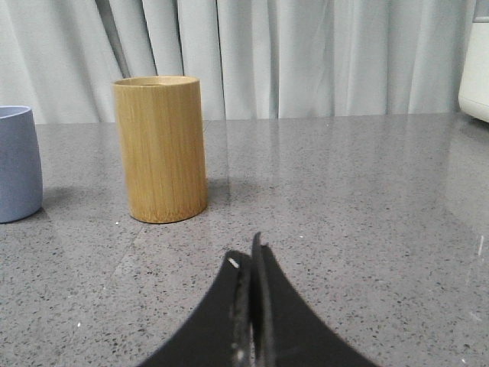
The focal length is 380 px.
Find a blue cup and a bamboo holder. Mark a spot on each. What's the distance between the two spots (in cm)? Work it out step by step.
Blue cup: at (19, 162), depth: about 36.4 cm
Bamboo holder: at (159, 149), depth: about 33.6 cm
Offset across the image: about 14.0 cm
Depth offset = 36.4 - 33.6 = 2.8 cm
Distance = sqrt(offset across the image^2 + depth offset^2) = sqrt(14.0^2 + 2.8^2) = 14.3 cm
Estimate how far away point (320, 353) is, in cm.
6.4
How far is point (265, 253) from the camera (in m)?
0.109
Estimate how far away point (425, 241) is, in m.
0.315
